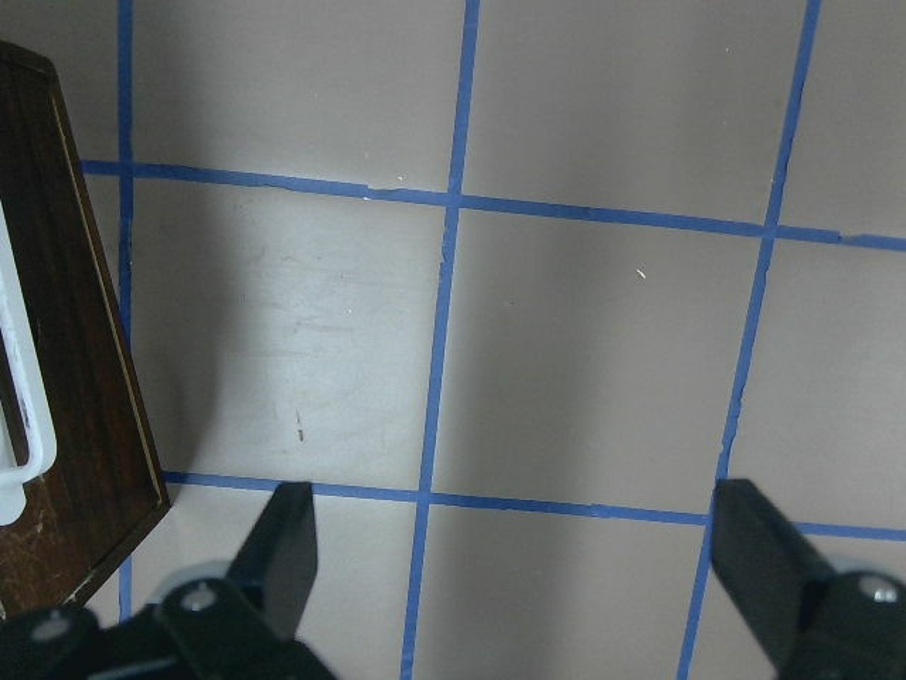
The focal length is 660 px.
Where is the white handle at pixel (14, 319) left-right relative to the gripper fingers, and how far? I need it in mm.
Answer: 238 mm left
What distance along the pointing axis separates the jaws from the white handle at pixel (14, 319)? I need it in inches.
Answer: 6.6 in
